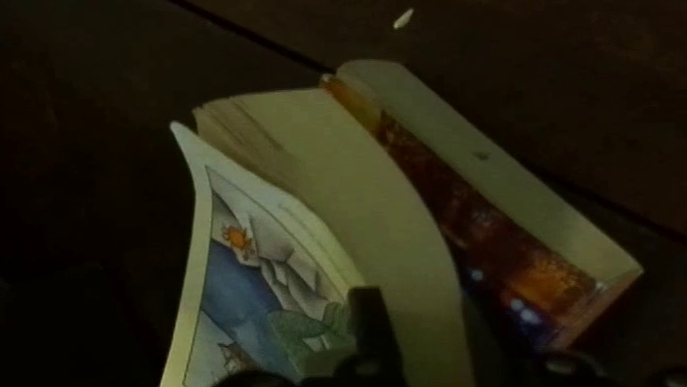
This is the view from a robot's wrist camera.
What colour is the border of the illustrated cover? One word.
White
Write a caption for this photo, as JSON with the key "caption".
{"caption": "Two paperback books lying on a dark surface in dim light"}
I'd like the distance from the camera to point x=121, y=60. [cm] Round it.
roughly 37cm
Is point x=680, y=3 more remote from the camera than point x=453, y=376? (yes/no)
yes
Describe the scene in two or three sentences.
Two paperback books lie next to each other on a dark surface in dim light. The nearer one has a curled cover with a drawn illustration, while the other shows orange, brown and blue colours along its side. Dark parts, probably of the gripper, show at the bottom edge, and a small pale scrap lies beyond the books.
How far into the scene is point x=142, y=89, counting from the camera, in cm? Round it.
roughly 36cm
am i right that the point at x=482, y=212 is further from camera than point x=24, y=153
(yes/no)
no
